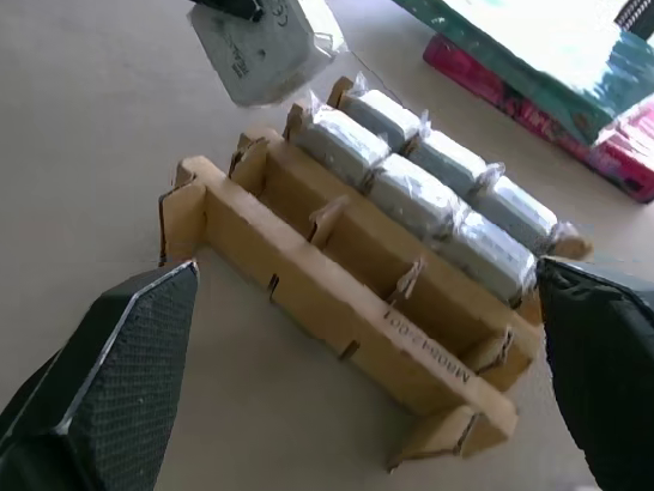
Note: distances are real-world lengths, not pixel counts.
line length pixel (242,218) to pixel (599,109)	29cm
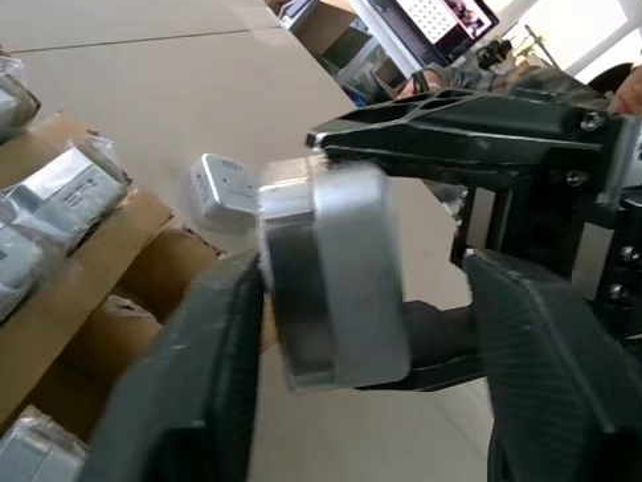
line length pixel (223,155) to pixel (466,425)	26cm
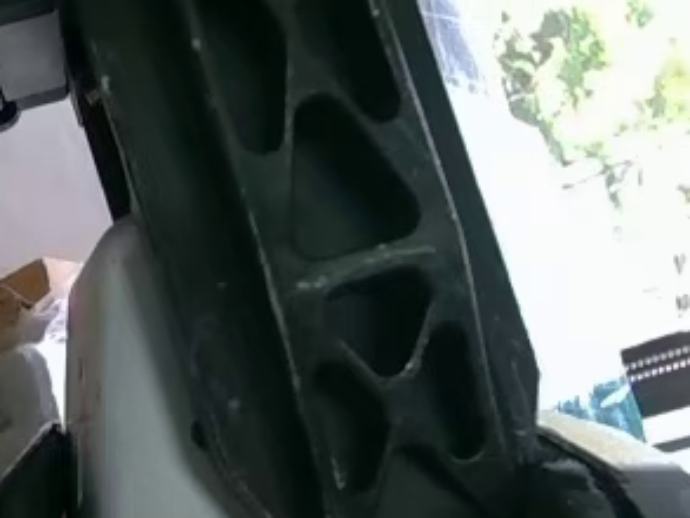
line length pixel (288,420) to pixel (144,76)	3cm
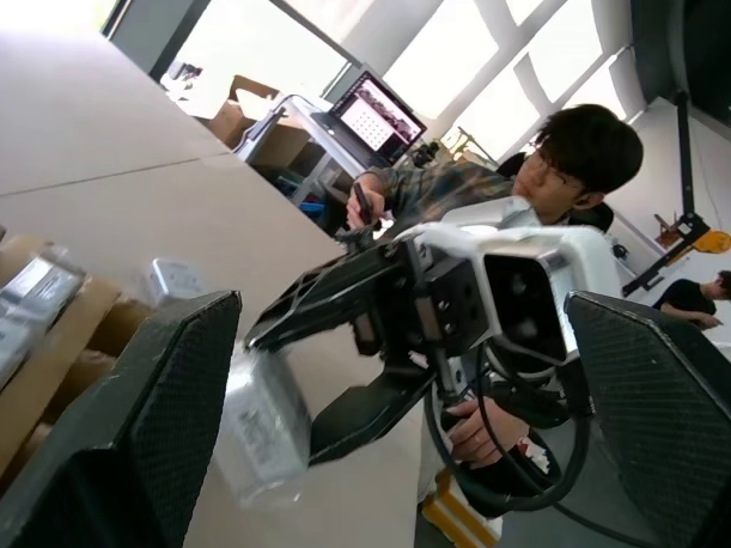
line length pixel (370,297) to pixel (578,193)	100cm
